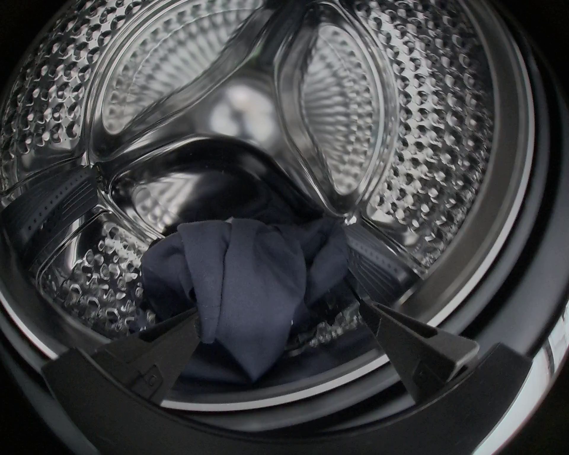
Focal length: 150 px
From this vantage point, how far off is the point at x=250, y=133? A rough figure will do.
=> about 16 centimeters
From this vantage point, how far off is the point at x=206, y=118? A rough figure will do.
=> about 14 centimeters
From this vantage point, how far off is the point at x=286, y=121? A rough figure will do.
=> about 16 centimeters
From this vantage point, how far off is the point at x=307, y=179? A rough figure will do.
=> about 22 centimeters
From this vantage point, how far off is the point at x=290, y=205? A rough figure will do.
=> about 25 centimeters
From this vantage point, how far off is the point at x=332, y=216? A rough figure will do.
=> about 26 centimeters
